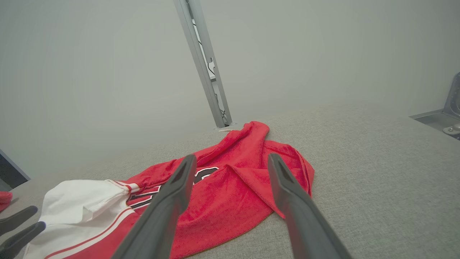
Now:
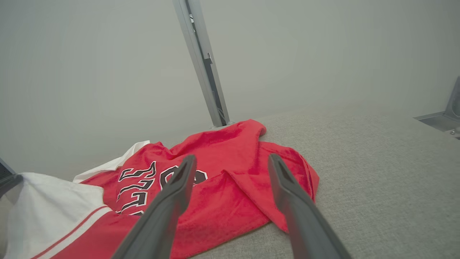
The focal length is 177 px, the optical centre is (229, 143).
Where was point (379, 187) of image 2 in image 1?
[368, 178]
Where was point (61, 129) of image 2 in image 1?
[70, 132]
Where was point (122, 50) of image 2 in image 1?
[129, 56]
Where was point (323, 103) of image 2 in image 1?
[322, 103]
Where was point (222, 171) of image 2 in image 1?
[225, 166]
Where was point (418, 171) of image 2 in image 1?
[405, 163]
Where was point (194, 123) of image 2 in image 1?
[197, 124]
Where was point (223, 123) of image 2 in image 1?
[226, 123]
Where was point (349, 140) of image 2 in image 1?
[343, 137]
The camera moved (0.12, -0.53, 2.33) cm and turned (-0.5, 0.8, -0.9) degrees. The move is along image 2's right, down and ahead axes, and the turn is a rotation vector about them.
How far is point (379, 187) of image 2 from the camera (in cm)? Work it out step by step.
Same point in image 1: (368, 178)
Lens distortion: small
Without the rotation = (368, 178) rotated by (0.5, -0.8, 0.9) degrees = (363, 178)
Disparity in x = 363 - 379 = -16 px
Pixels from centre = 363 - 229 = 134 px
Depth = (focal length * move right - pixels from centre * move ahead) / disparity = (177 * 0.12 - 134 * 2.33) / (-16) = (21.24 - 312.22) / (-16) = -290.98 / (-16) = 18.2 cm
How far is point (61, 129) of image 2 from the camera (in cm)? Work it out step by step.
Same point in image 1: (70, 132)
Lens distortion: too large to triangulate
Estimated depth: about 67.7 cm
